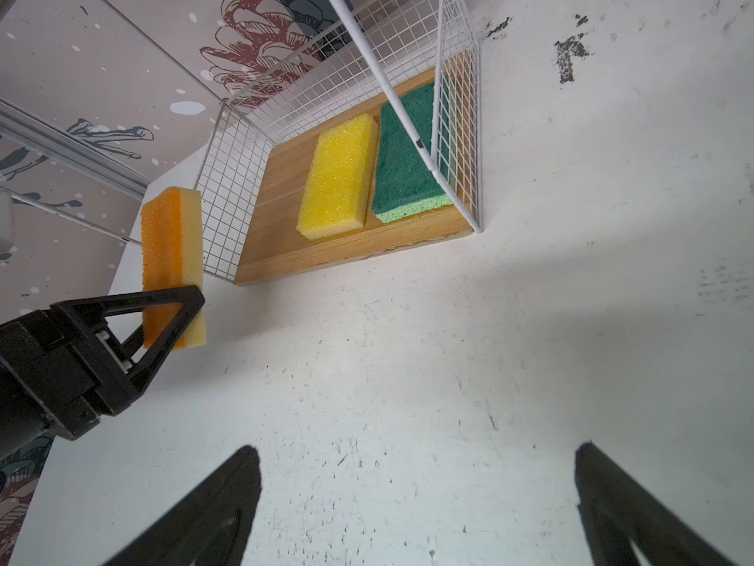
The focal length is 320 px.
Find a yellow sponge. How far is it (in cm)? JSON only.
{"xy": [335, 199], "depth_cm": 29.5}
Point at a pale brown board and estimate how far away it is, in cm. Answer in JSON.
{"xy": [278, 252], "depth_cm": 34.5}
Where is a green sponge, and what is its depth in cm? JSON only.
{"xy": [407, 189], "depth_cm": 25.0}
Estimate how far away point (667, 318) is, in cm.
17.2
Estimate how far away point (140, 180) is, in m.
0.726
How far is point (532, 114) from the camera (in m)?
0.260
